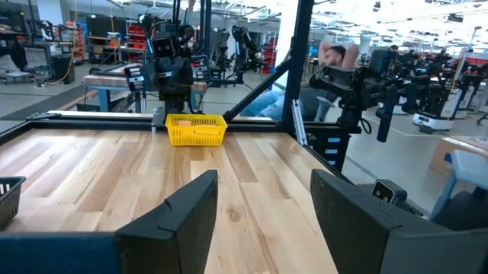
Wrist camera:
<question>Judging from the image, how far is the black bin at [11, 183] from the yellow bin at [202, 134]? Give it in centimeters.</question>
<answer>That's roughly 36.9 cm.</answer>
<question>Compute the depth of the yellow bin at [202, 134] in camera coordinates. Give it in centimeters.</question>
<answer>Around 62.7 cm.</answer>
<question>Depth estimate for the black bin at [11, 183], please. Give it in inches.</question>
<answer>The black bin at [11, 183] sits about 13.1 in away.</answer>
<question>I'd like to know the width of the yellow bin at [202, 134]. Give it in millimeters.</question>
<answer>Approximately 141 mm.</answer>
